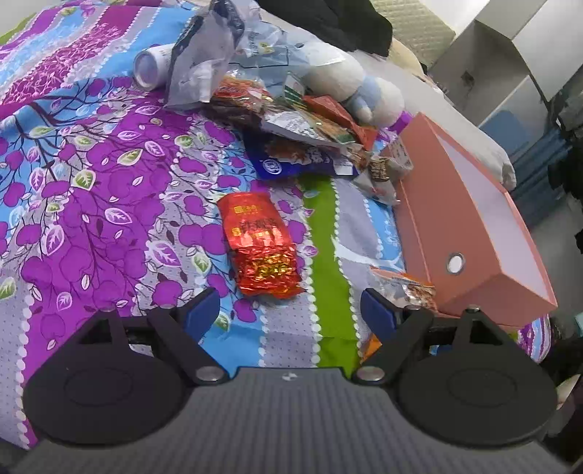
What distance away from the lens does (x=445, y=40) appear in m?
1.47

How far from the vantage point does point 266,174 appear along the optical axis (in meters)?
0.28

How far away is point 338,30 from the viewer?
0.65m

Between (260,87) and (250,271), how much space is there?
0.24 metres

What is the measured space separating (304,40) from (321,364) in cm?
50.7

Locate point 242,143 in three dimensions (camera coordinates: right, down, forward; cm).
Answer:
(-6.0, -10.6, 32.1)

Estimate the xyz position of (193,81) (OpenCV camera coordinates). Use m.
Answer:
(-0.094, -0.141, 0.222)

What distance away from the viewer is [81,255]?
0.15 meters

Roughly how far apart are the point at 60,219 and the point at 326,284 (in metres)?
0.23

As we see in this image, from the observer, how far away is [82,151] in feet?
0.61

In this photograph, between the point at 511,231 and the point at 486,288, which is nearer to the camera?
the point at 486,288

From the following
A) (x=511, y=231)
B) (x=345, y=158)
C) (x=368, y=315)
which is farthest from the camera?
(x=511, y=231)

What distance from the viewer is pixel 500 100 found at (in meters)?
1.45

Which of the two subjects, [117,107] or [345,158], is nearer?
[117,107]

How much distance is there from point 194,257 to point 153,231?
0.128 ft

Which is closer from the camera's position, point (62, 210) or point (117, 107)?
point (62, 210)

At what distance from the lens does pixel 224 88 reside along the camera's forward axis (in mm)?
292

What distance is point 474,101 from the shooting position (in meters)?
1.68

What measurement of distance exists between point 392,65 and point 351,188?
0.81 m

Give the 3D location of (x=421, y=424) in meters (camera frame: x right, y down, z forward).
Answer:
(0.026, 0.039, 0.040)

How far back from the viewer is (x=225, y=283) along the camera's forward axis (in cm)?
19.8

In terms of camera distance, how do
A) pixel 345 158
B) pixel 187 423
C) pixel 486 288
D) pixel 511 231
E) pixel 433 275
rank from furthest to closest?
pixel 511 231, pixel 345 158, pixel 433 275, pixel 486 288, pixel 187 423

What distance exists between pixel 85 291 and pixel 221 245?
11.4 cm
